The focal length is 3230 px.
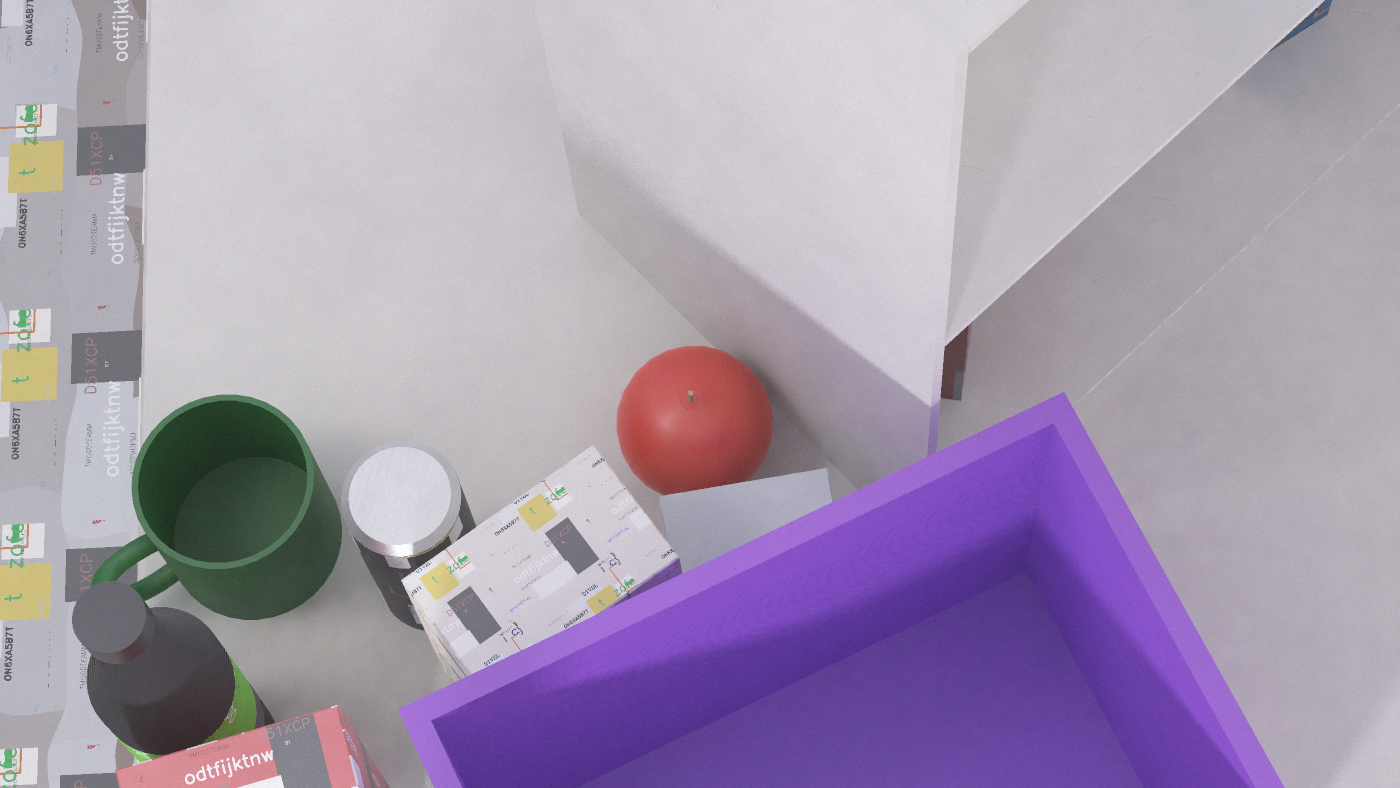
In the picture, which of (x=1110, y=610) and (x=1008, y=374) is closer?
(x=1110, y=610)

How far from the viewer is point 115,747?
7.144ft

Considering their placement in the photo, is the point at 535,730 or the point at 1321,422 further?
the point at 1321,422

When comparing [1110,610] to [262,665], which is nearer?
[1110,610]

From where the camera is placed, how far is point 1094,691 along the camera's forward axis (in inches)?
58.79

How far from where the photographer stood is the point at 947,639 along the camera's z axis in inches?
59.52

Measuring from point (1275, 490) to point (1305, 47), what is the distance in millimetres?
230

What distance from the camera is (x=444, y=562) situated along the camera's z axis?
1.377 meters

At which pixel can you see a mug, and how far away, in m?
[231,510], 1.547 m

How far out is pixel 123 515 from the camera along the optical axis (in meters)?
2.232

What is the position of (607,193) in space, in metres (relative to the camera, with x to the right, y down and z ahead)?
(-0.043, -0.094, 1.517)

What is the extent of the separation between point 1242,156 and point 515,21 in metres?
0.370

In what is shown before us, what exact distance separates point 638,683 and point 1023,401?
27.3 centimetres

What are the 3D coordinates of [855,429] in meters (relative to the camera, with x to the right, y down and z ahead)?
(0.070, 0.016, 1.461)

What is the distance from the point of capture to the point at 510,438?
61.31 inches

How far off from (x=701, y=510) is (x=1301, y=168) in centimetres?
35.6

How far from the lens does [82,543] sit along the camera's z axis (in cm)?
222.6

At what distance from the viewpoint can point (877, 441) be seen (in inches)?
56.86
